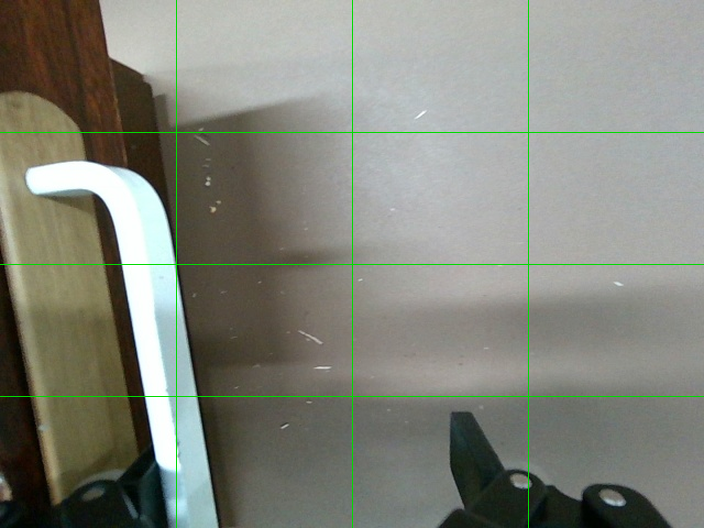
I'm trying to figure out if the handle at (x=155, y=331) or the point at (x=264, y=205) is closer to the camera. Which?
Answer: The handle at (x=155, y=331) sits closer.
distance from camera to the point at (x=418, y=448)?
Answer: Depth: 27 centimetres.
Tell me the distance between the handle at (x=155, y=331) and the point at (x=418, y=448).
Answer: Roughly 21 centimetres in a straight line.
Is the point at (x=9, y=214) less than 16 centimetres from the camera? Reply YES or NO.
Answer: YES
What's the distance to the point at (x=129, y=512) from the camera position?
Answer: Roughly 9 centimetres from the viewpoint.
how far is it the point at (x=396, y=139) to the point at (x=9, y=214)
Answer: It comes to 19 centimetres.
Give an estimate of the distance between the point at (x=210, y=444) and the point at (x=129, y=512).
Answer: roughly 5 centimetres
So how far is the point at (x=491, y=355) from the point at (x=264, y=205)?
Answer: They're about 17 centimetres apart.
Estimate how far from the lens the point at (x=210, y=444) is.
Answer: It's about 13 centimetres away.
